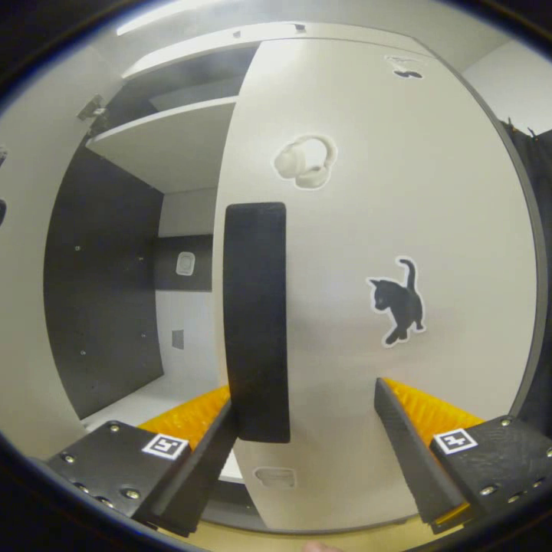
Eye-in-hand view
**Determine whether the black handle is narrower than 1.2 centimeters. Answer yes or no.**
no

**Of the two, the black handle and the black cat sticker at pixel [396, 300], which is closest to the camera?**
the black handle

